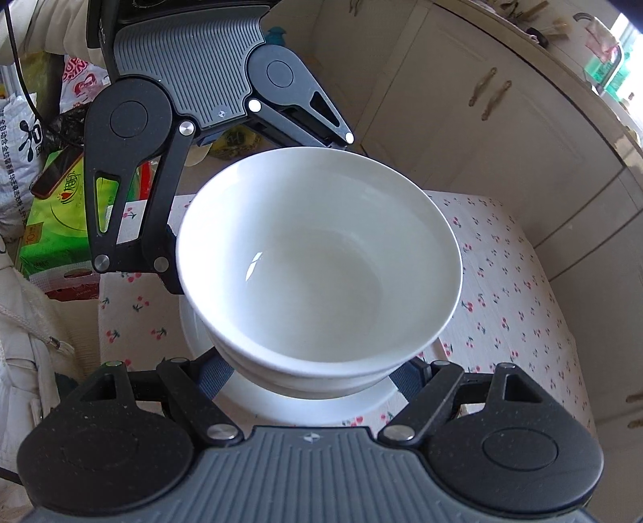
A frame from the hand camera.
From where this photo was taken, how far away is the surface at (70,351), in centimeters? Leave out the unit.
26.6
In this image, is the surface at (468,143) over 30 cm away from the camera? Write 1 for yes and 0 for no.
1
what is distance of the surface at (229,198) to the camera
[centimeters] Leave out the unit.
11.9
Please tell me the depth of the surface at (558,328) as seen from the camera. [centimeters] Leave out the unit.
34.1
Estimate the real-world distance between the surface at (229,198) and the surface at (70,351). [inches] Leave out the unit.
12.6
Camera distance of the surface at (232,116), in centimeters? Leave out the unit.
13.3
